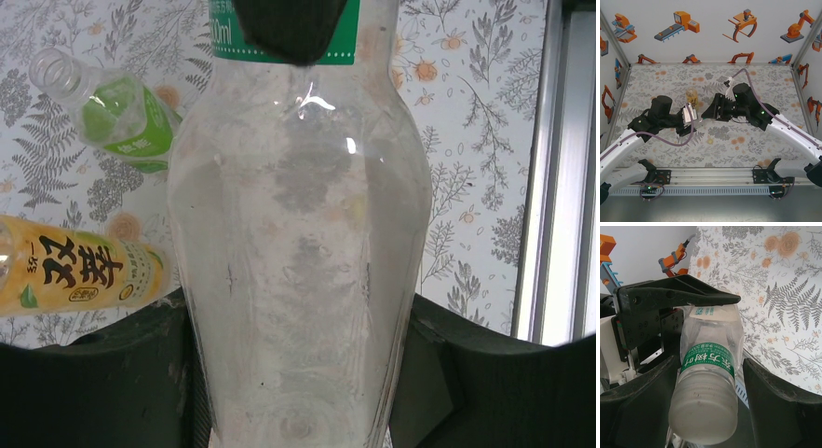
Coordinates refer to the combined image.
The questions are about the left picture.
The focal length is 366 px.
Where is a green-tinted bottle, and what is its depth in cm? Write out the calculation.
Location: (122, 117)
Edges: (85, 142), (120, 71)
Apparent size = √((120 - 85)² + (142 - 71)²) = 79 px
Real size ≈ 6.1 cm
Depth = focal length × real size / apparent size = 366 × 6.1 / 79 = 28.3 cm
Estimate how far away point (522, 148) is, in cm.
32.1
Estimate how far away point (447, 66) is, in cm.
34.6
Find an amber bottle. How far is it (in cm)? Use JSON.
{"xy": [80, 275], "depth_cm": 24.6}
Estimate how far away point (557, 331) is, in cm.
29.4
